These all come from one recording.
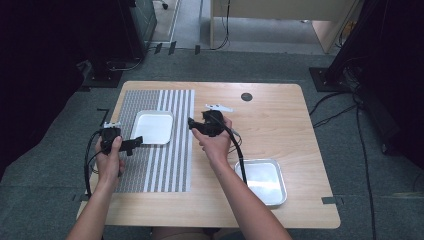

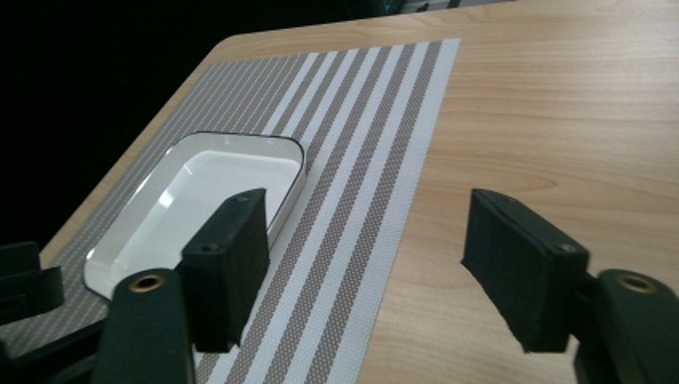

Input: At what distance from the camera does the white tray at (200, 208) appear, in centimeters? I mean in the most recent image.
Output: roughly 27.9 centimetres
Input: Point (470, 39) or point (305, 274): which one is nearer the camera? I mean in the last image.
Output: point (305, 274)
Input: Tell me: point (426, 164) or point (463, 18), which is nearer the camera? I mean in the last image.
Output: point (426, 164)
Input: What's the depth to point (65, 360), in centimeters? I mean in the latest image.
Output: roughly 6.1 centimetres
